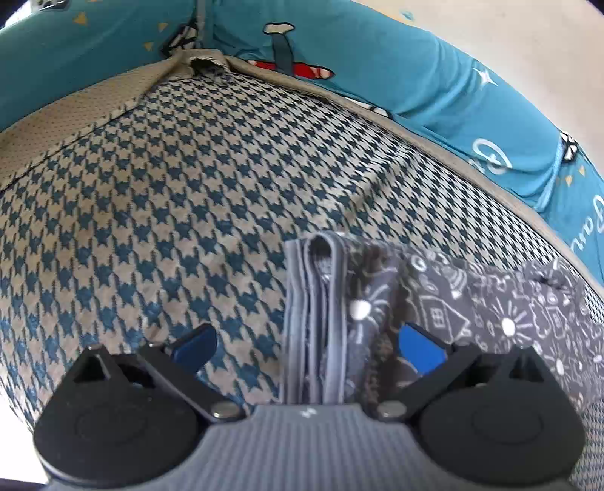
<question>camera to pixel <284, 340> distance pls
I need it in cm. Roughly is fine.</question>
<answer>17 cm.</answer>
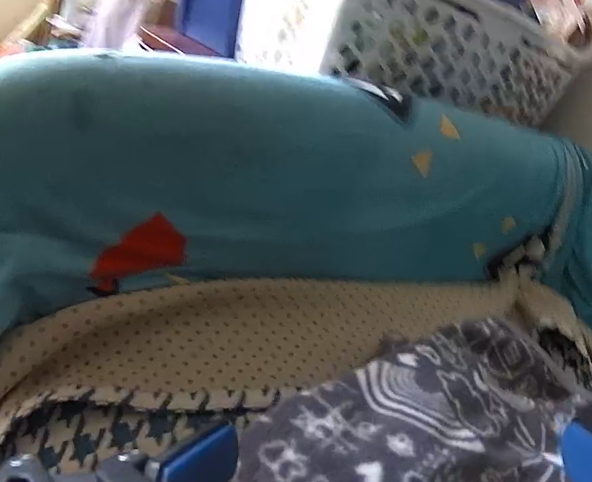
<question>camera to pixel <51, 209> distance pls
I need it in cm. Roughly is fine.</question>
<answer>21 cm.</answer>
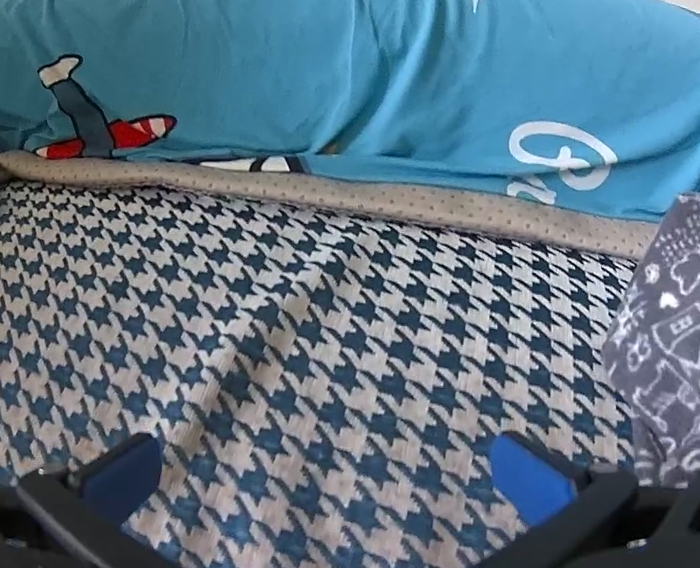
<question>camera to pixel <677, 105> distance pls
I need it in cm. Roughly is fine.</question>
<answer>28 cm.</answer>
